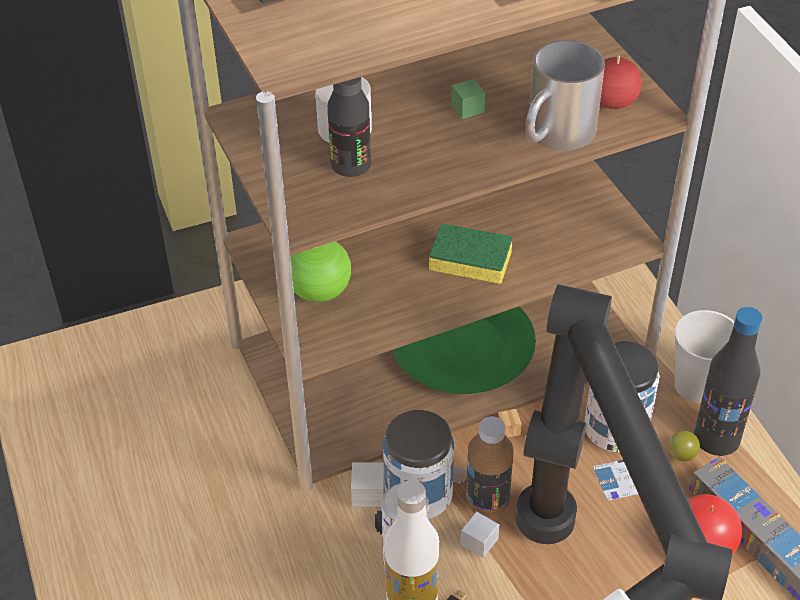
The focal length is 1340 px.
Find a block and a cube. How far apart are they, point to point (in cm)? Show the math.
Block: pixel (479, 534), depth ≈ 159.4 cm
Cube: pixel (468, 98), depth ≈ 151.3 cm
Gap across the image ≈ 50.7 cm
Depth gap = 159.4 - 151.3 = 8.1 cm
Straight-line distance = sqrt(gap across the image^2 + depth gap^2) = sqrt(50.7^2 + 8.1^2) = 51.3 cm
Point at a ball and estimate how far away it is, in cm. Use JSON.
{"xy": [684, 446], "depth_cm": 167.9}
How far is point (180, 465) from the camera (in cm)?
170.9
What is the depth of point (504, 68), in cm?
159.5
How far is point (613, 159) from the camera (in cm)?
325.8
